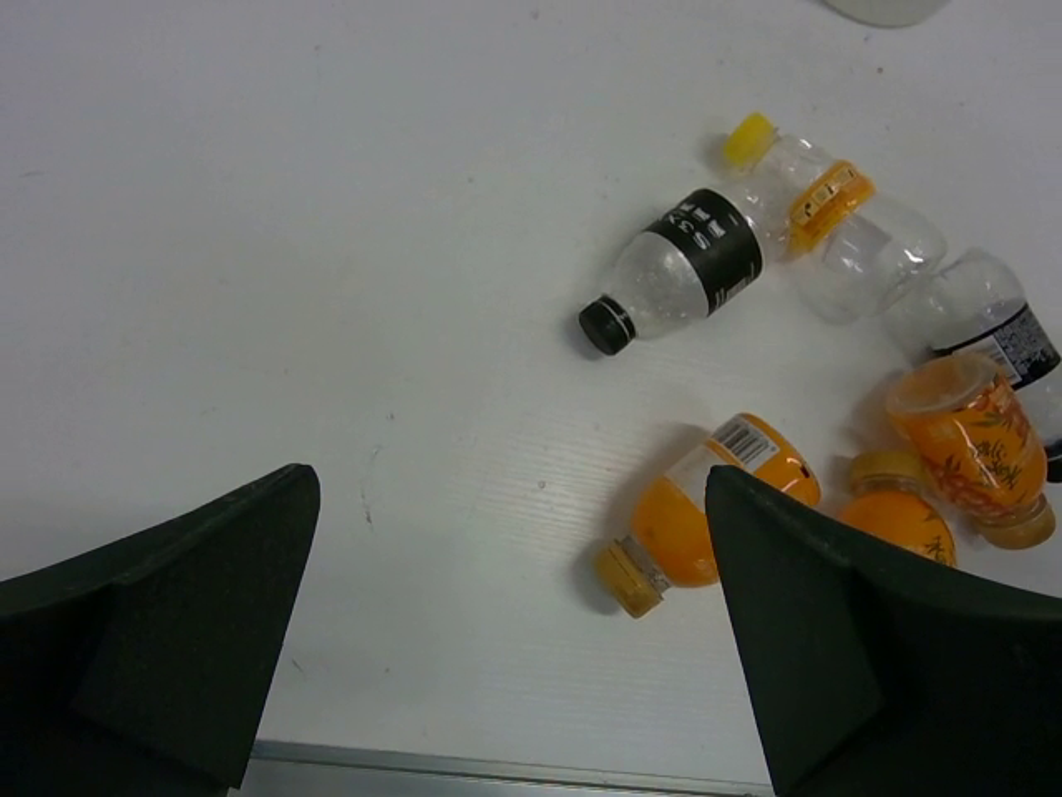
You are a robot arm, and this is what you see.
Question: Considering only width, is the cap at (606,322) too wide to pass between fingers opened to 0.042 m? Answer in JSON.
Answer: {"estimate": false}

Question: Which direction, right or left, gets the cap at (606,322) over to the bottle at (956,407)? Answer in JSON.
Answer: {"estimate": "right"}

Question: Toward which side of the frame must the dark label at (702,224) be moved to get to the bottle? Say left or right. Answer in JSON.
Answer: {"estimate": "right"}

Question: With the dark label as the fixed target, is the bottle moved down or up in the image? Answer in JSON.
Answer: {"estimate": "up"}

